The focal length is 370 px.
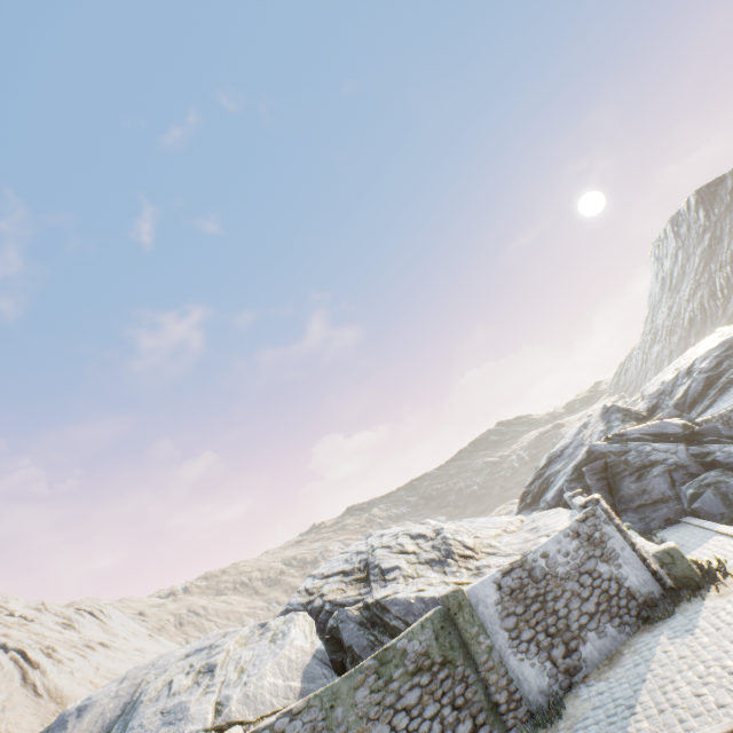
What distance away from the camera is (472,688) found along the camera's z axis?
29.9ft

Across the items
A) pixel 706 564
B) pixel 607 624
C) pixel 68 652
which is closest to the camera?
pixel 607 624

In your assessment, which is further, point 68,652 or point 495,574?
point 68,652

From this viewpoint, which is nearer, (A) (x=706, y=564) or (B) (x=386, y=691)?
(B) (x=386, y=691)

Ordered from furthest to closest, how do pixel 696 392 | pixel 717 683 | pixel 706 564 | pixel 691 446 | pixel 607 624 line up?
pixel 696 392 → pixel 691 446 → pixel 706 564 → pixel 607 624 → pixel 717 683

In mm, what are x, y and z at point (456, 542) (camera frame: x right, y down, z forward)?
(4607, 9009, 18781)

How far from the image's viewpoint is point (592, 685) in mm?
9000

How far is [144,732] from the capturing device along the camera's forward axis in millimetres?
9703

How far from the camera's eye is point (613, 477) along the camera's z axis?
20359 millimetres

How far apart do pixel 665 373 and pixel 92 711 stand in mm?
40872

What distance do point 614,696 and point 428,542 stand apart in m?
12.0

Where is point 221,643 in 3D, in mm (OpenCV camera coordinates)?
(-5222, 9970, 13211)

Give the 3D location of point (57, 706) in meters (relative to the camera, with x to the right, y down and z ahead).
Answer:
(-21.48, 23.63, 25.50)

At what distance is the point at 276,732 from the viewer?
27.1ft

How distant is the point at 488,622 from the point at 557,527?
9.59 m

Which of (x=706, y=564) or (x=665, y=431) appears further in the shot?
(x=665, y=431)

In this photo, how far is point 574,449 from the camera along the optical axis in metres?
27.5

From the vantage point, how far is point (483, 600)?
10.2m

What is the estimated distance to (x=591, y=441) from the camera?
85.0 ft

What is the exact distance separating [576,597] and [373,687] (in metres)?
6.20

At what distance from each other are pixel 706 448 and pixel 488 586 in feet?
50.7

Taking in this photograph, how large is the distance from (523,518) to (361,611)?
54.3 feet

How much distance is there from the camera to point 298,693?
10758 millimetres
